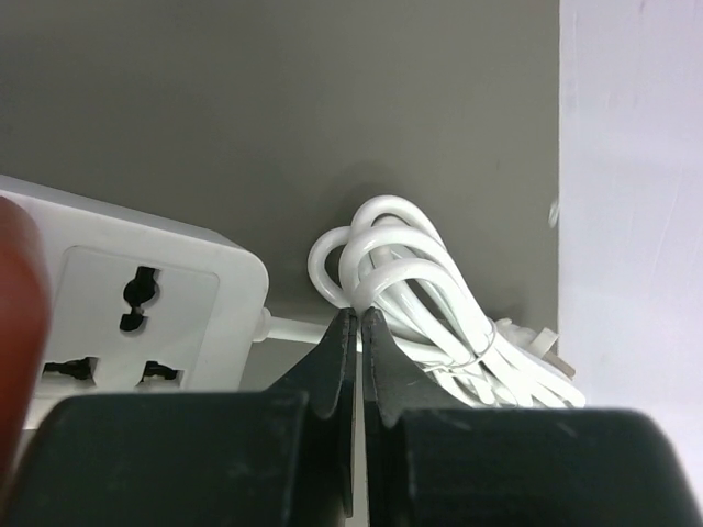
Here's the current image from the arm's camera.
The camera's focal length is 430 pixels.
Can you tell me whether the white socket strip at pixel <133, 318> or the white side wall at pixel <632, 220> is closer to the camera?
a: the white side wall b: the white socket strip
b
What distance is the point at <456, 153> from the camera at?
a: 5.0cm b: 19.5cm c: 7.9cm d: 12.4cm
b
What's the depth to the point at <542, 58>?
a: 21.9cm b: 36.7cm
a
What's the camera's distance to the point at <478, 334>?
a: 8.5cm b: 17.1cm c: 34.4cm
b
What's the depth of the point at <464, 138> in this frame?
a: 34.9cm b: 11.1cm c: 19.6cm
c
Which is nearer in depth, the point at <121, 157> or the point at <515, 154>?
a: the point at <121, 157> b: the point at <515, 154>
a
